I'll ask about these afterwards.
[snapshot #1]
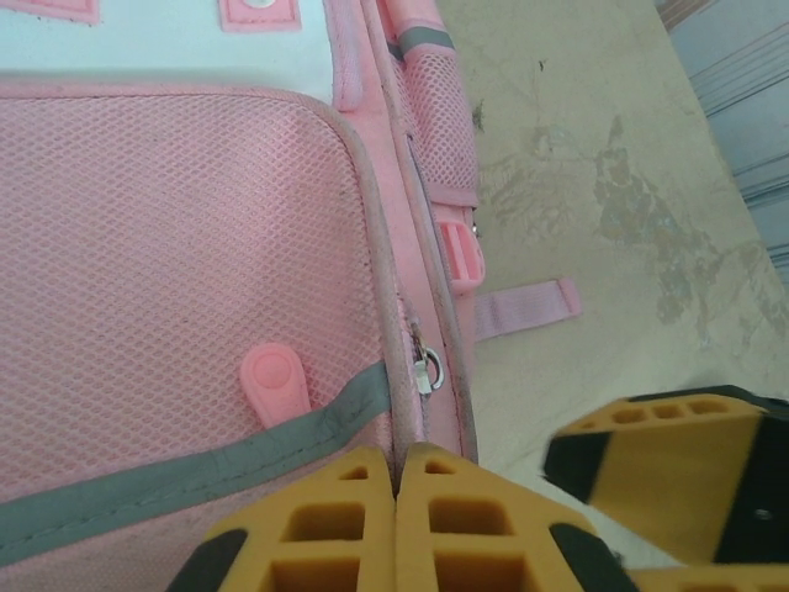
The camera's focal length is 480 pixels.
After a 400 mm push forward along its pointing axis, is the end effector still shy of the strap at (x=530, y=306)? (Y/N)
N
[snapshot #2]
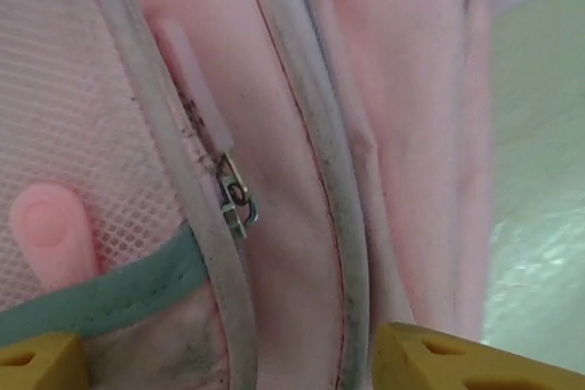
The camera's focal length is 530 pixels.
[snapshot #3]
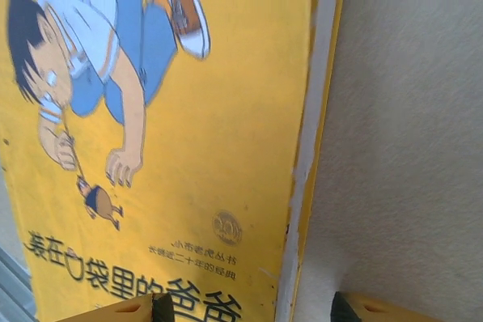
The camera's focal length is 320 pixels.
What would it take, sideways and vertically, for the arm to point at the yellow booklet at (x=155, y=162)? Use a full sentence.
In the wrist camera view, aligning the jaws with the yellow booklet at (x=155, y=162) takes a move of 28 mm left and 43 mm up.
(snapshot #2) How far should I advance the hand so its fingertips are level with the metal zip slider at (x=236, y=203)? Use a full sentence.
The axial distance from the jaws to the metal zip slider at (x=236, y=203) is 13 mm.
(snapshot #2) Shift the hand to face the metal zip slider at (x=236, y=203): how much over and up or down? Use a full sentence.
Getting the TCP in line with the metal zip slider at (x=236, y=203) takes 0 mm right and 24 mm up.
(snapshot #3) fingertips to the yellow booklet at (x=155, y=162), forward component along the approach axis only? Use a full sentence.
Looking down the gripper's axis, the fingertips are behind the yellow booklet at (x=155, y=162) by 14 mm.
